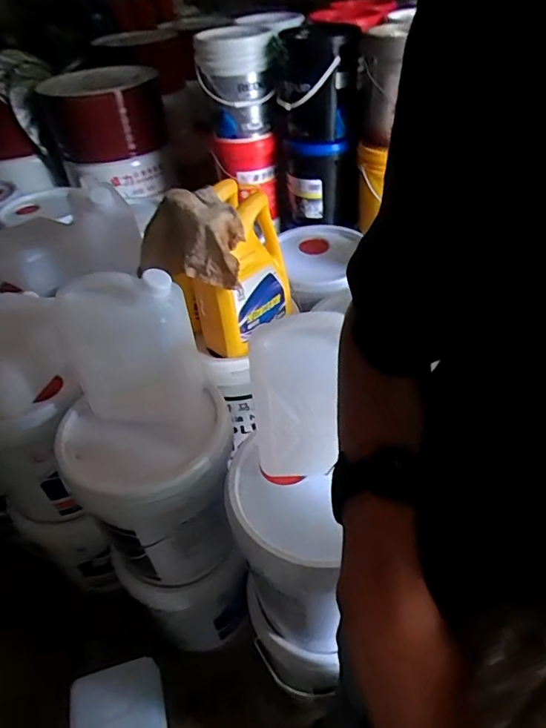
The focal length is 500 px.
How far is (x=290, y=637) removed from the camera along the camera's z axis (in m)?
0.957

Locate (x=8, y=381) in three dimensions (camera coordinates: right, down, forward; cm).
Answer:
(-54.1, 3.6, 101.4)

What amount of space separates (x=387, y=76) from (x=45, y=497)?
181.6cm

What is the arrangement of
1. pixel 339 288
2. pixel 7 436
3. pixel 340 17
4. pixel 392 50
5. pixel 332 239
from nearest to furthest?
pixel 7 436, pixel 339 288, pixel 332 239, pixel 392 50, pixel 340 17

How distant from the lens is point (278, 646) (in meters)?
1.008

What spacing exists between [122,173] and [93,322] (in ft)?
6.782

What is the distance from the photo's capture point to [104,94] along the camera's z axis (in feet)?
7.717

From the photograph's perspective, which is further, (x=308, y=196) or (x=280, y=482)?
(x=308, y=196)

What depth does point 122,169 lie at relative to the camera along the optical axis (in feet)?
8.548

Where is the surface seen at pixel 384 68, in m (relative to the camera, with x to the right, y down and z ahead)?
(0.412, -1.092, 1.833)

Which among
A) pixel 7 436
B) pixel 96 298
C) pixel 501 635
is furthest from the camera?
pixel 7 436

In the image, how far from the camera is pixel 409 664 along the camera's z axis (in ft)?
0.738

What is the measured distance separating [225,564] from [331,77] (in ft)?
5.860

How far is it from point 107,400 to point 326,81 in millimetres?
1622

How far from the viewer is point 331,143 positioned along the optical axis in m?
2.137

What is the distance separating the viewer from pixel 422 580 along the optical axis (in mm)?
246

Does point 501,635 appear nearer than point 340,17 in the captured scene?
Yes

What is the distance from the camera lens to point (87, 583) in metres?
1.409

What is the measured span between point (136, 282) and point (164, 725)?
3.364 ft

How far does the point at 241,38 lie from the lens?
77.22 inches

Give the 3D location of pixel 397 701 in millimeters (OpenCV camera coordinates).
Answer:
(56, 151, 222)

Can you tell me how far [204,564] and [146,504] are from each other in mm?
308

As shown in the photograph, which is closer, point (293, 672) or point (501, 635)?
point (501, 635)
